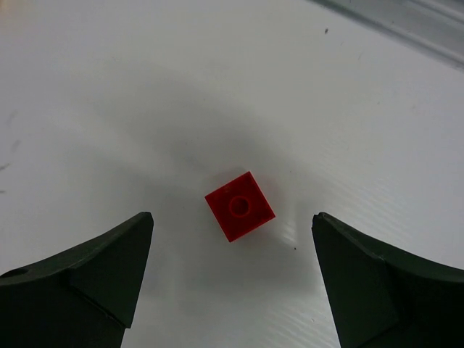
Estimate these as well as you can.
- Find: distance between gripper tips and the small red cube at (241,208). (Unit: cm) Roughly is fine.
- 2 cm
